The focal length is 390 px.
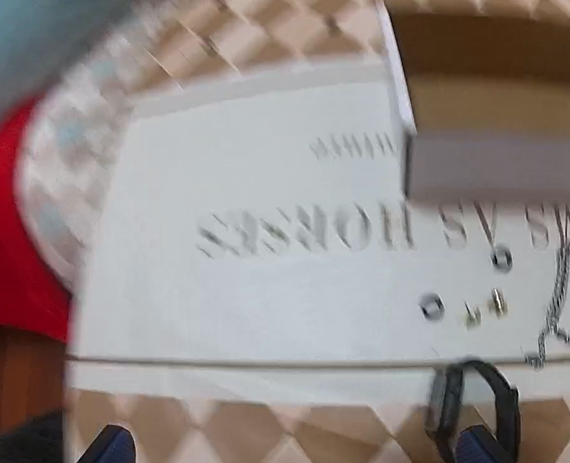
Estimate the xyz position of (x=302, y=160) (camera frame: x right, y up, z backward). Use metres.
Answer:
(0.012, 0.051, -0.277)

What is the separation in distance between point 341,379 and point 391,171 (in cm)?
14.1

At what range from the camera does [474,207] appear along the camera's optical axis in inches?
9.22

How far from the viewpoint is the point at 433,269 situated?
22.5 cm

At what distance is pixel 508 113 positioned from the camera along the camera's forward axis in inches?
10.02

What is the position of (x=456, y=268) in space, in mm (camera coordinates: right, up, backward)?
(105, -19, -222)

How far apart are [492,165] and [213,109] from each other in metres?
0.223

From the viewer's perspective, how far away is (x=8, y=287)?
380 mm

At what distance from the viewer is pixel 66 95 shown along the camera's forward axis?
0.342 meters

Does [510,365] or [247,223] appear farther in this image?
[247,223]

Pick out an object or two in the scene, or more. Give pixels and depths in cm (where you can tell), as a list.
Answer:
- black watch band [473,403]
- open white cardboard box [532,163]: 18.6 cm

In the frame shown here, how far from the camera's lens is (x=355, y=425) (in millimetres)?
199

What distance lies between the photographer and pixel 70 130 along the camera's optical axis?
33.1 cm

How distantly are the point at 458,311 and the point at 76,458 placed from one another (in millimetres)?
293

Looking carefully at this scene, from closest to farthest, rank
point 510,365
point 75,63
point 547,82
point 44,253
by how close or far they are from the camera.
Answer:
point 510,365
point 547,82
point 44,253
point 75,63

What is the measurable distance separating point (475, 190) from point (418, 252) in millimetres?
55

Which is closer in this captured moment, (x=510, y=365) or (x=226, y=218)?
(x=510, y=365)

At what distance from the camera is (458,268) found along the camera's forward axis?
222 millimetres
